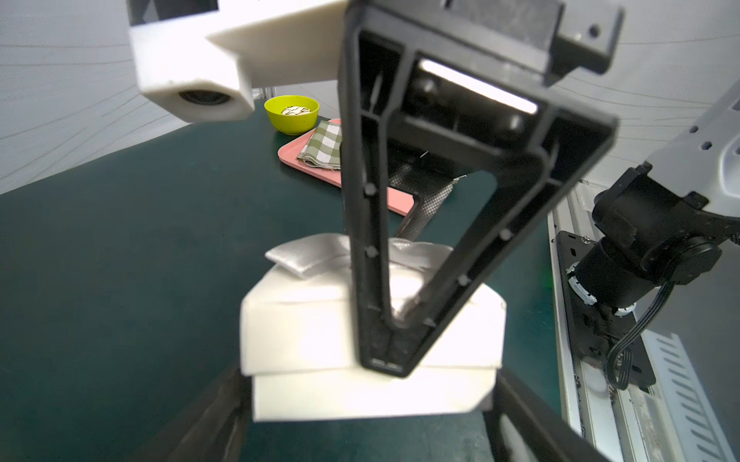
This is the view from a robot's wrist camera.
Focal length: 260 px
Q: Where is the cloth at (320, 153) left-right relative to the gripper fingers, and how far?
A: It's 3 inches to the left.
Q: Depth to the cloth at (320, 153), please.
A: About 19 inches.
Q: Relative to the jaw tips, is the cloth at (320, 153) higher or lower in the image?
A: In the image, the cloth at (320, 153) appears higher than the jaw tips.
